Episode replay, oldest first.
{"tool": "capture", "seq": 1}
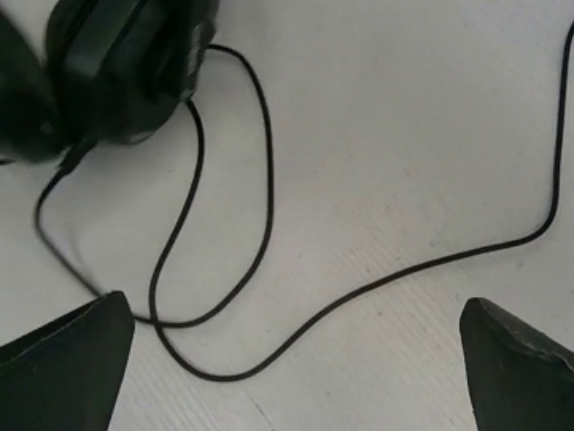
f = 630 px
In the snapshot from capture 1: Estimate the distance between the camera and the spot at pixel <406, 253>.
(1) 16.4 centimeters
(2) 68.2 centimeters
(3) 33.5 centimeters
(3) 33.5 centimeters
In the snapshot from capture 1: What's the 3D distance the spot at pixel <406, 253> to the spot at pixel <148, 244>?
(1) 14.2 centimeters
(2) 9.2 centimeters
(1) 14.2 centimeters
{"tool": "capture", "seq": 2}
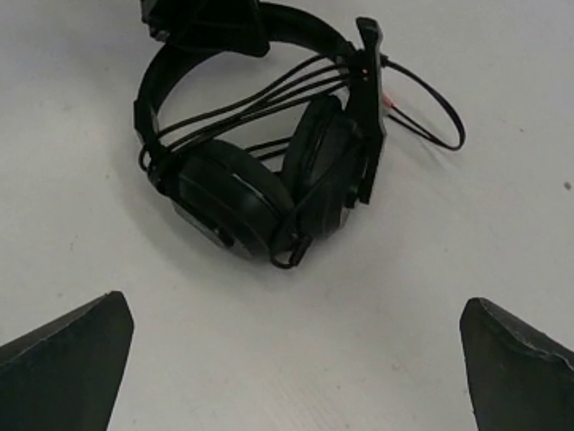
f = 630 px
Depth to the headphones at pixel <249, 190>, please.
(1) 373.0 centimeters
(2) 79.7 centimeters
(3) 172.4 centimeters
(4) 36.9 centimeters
(4) 36.9 centimeters
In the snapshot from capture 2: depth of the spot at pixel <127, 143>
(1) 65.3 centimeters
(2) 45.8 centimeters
(2) 45.8 centimeters
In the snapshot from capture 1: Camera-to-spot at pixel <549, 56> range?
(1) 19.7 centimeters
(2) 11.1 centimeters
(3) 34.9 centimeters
(3) 34.9 centimeters
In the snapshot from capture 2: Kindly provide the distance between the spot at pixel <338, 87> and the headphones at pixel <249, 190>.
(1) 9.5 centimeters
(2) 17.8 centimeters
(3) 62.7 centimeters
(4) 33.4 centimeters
(1) 9.5 centimeters
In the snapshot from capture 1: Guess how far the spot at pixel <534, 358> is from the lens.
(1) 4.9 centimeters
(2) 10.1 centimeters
(2) 10.1 centimeters
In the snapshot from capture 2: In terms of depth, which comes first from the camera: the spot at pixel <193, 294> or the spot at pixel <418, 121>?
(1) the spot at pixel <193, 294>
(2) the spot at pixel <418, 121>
(1) the spot at pixel <193, 294>
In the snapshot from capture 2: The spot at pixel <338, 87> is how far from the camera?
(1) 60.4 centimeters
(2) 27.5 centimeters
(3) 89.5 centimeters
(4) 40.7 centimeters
(4) 40.7 centimeters
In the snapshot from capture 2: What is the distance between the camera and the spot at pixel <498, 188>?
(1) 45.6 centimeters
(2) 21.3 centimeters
(1) 45.6 centimeters
